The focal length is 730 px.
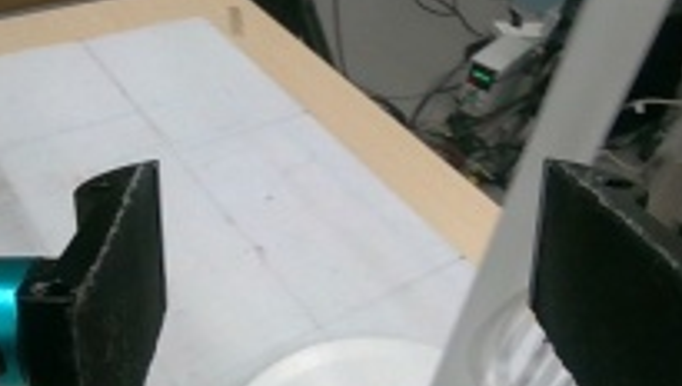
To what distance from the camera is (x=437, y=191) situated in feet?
1.997

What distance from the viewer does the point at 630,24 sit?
18.7 centimetres

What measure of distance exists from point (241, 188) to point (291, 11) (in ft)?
3.729

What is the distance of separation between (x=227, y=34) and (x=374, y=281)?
0.374m

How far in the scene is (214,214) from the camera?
0.525 meters

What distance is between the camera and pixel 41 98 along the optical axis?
0.597 m

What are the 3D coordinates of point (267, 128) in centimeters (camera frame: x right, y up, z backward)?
(-6.4, 5.5, -61.5)

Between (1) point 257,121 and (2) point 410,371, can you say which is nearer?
(2) point 410,371

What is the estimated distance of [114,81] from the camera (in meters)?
0.633

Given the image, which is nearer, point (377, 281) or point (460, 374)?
point (460, 374)

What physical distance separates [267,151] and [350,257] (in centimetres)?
12.9

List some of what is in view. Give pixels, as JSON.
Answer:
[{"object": "pole", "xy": [543, 148]}]

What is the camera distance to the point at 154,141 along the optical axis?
1.896 feet

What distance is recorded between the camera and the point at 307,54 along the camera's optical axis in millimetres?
754

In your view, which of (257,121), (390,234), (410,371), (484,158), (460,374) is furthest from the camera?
(484,158)

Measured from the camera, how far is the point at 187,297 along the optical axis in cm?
46.2

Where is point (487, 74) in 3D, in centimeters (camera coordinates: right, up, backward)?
(35.5, 29.1, -181.6)

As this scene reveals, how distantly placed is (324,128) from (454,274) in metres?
0.182
